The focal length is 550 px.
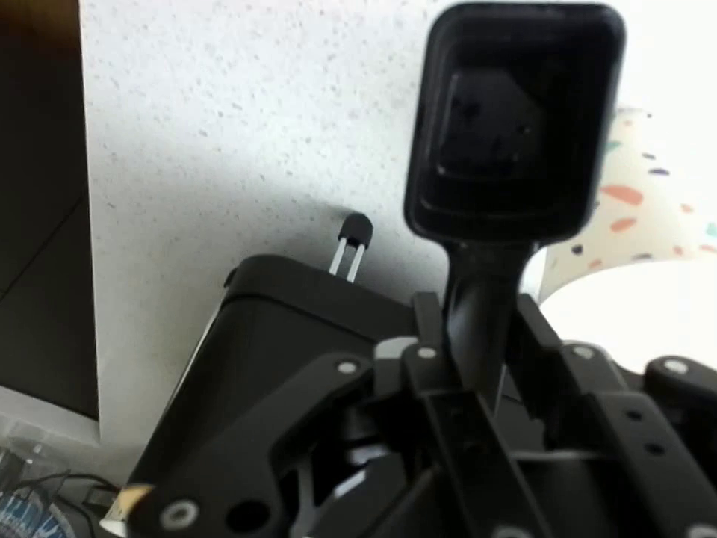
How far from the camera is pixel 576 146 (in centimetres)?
12.6

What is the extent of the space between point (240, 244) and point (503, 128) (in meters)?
0.29

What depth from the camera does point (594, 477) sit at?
9.1 cm

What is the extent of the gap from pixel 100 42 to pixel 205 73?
2.30 inches

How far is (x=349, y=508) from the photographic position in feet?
0.79

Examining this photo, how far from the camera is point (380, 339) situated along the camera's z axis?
0.966ft

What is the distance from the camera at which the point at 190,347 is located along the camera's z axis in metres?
0.54

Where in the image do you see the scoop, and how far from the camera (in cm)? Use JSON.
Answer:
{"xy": [513, 127], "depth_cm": 12.9}

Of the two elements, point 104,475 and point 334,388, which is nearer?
point 334,388

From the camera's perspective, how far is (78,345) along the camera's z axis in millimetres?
953

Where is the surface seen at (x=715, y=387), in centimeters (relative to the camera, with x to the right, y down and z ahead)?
(7.4, 2.5, 11.2)

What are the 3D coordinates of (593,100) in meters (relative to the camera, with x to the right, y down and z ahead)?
(0.052, -0.037, 0.120)

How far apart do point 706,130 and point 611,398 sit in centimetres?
21.1

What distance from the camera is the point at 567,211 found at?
0.13m

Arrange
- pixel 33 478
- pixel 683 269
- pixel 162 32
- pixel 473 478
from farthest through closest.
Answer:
pixel 33 478, pixel 162 32, pixel 683 269, pixel 473 478

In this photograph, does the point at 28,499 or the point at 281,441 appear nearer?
the point at 281,441

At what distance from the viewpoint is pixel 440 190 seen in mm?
137

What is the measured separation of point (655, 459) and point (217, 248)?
0.36 meters
